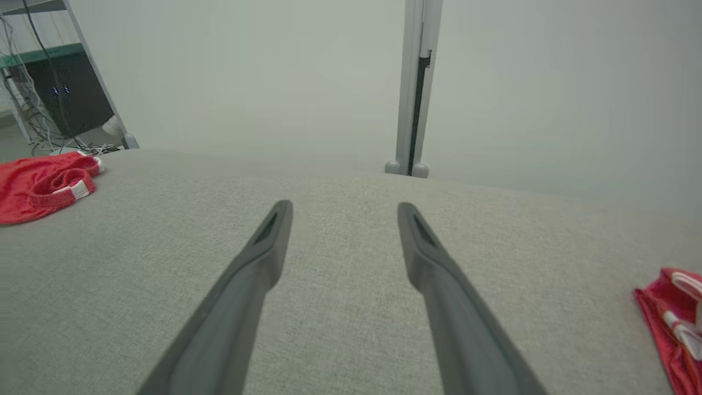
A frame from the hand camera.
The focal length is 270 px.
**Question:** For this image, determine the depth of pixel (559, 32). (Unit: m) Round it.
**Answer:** about 0.46 meters

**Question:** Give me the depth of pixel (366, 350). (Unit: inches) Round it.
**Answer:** about 7 inches

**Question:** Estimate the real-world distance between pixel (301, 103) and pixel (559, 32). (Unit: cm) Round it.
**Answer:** about 55 centimeters

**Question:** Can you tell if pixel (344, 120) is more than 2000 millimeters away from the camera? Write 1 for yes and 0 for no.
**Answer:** 0

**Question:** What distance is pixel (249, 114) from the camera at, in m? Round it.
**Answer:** about 0.76 meters

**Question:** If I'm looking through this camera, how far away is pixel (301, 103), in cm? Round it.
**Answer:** about 69 centimeters

